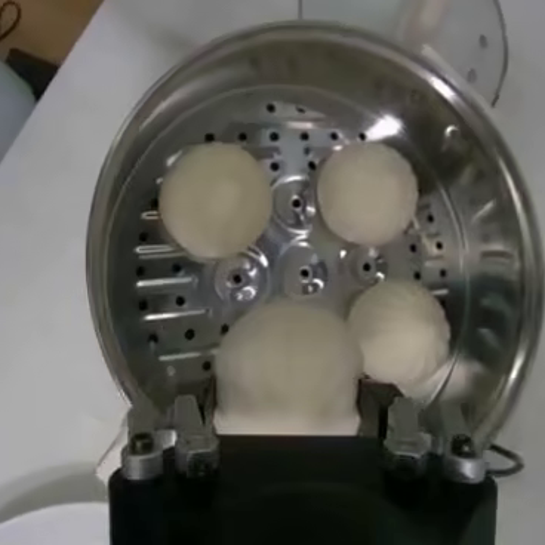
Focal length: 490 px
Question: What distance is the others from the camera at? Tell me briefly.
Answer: Somewhere near 31.4 centimetres.

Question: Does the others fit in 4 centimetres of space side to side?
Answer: no

